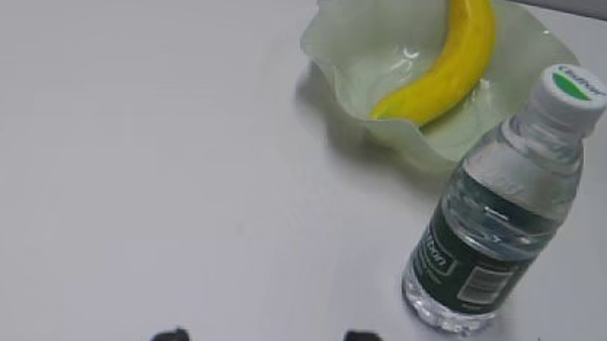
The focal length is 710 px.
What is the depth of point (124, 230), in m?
0.445
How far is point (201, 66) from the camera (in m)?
0.568
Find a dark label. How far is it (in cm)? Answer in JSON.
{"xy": [470, 281], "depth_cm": 38.3}
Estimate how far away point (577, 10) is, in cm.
70.5
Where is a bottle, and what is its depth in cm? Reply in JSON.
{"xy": [508, 194], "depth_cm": 34.6}
